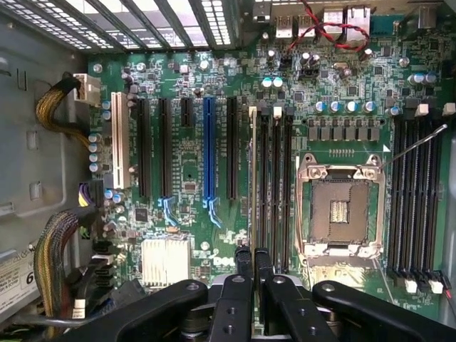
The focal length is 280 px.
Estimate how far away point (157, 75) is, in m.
0.255
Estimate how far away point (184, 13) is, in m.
0.185
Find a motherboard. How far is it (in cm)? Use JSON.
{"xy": [263, 145], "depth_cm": 24.7}
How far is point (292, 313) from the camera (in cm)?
8.2
